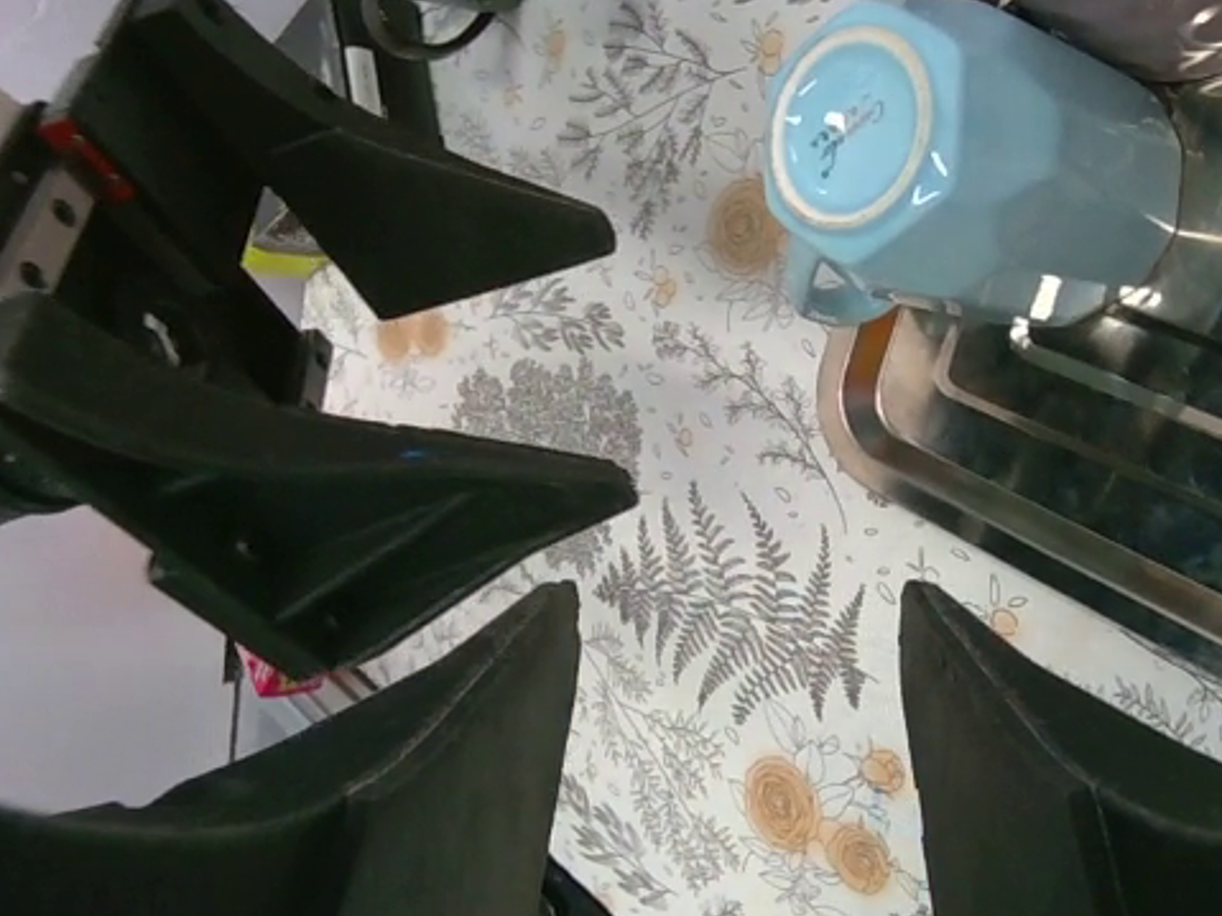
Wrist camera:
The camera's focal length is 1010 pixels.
**Question:** Which image half, right or left, should the arm drop a lid in so it shares a side with the mug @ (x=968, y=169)?
**Answer:** right

**Question:** If the mug swapped spots with whatever lies at the centre of the frame, would the centre item head right or left?
**Answer:** right

